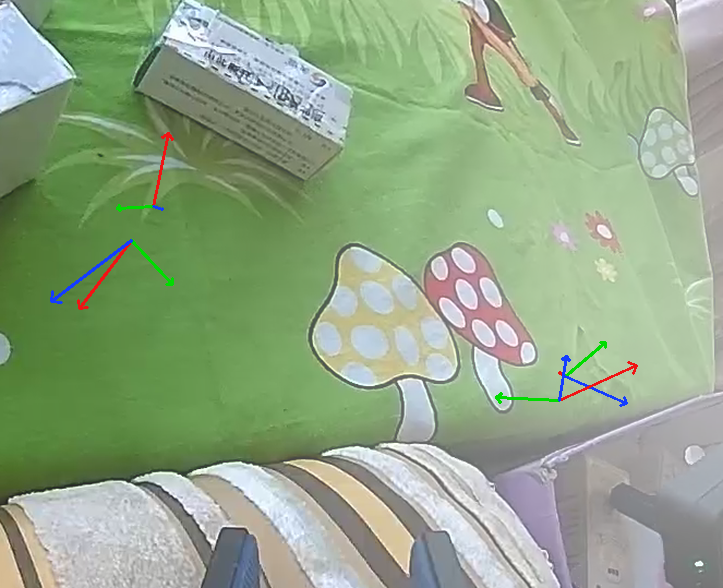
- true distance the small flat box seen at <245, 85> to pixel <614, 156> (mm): 304
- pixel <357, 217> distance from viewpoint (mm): 254
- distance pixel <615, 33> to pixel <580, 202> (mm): 184
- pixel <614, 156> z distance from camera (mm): 431
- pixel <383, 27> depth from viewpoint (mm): 338
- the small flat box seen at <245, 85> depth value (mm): 213
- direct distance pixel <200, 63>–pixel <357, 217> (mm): 84
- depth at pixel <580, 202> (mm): 383
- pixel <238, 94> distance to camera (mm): 213
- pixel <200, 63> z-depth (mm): 204
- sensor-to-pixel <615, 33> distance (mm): 469
